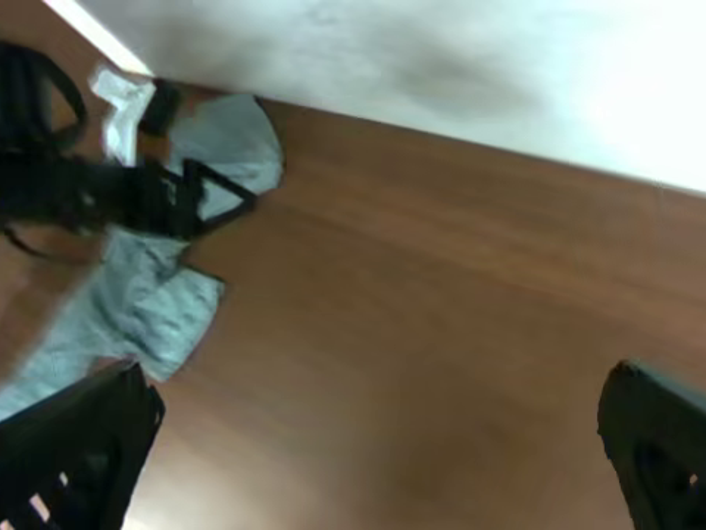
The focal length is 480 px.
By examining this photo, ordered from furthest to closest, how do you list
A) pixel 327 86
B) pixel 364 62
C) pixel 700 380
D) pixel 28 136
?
pixel 327 86 > pixel 364 62 > pixel 700 380 > pixel 28 136

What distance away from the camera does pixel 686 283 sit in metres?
0.423

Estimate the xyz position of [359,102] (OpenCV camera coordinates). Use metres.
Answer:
(0.009, -0.210, 0.614)

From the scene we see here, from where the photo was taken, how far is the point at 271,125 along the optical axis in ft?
2.368

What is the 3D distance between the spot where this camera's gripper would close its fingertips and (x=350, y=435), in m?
0.430

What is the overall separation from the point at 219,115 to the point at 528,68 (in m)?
0.512

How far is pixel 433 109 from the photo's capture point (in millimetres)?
547

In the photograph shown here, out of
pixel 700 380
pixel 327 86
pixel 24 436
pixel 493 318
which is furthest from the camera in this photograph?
pixel 327 86

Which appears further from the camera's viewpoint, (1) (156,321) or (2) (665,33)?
(1) (156,321)

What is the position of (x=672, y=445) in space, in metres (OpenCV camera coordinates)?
(0.051, 0.029, 0.073)

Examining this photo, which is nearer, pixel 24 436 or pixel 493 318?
pixel 24 436

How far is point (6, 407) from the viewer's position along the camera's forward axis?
684 mm

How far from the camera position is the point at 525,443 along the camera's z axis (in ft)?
1.411

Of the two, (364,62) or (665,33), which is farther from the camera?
(364,62)

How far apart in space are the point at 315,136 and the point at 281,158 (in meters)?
0.057

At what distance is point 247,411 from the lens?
0.560m

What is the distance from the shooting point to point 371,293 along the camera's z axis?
0.551 meters

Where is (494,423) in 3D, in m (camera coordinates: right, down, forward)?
(0.135, 0.150, 0.447)

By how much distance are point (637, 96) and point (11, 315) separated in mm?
916

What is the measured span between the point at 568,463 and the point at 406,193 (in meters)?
0.336

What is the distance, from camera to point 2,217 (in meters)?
0.343

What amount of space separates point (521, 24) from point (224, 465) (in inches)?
20.95

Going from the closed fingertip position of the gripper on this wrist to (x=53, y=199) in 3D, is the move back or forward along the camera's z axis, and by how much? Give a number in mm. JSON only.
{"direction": "forward", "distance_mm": 268}

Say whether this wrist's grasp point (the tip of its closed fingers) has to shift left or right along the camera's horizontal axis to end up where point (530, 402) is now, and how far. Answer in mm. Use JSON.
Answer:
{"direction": "right", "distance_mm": 163}

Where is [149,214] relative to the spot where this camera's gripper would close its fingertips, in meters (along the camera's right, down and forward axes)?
(-0.172, -0.077, 0.307)

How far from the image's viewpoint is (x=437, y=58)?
1.505ft

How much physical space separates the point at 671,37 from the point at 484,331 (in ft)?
0.961
